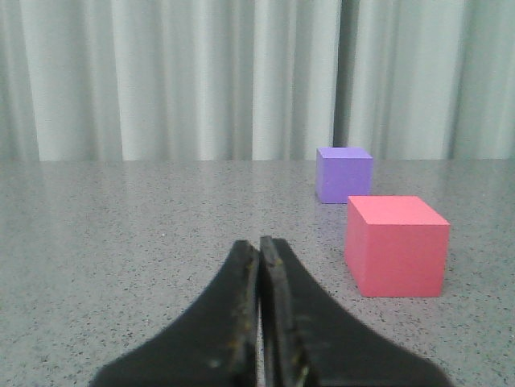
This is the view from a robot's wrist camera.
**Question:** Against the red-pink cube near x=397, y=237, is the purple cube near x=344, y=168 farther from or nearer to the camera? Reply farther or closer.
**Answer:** farther

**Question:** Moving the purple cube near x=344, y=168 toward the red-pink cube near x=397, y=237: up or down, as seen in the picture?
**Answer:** down

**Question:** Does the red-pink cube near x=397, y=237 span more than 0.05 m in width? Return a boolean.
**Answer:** True

